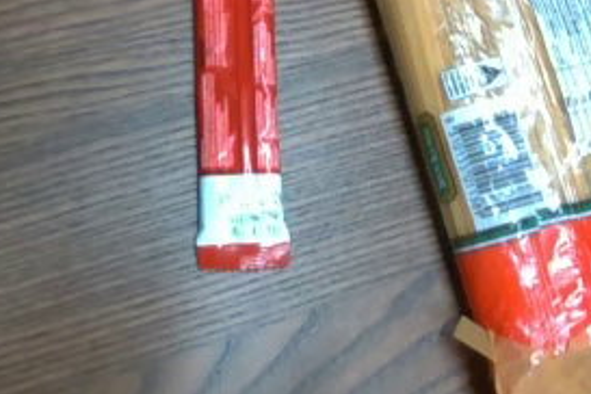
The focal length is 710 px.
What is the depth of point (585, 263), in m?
0.244
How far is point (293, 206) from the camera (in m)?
0.261
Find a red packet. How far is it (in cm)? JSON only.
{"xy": [234, 61], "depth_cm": 25.5}
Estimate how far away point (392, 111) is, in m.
0.271
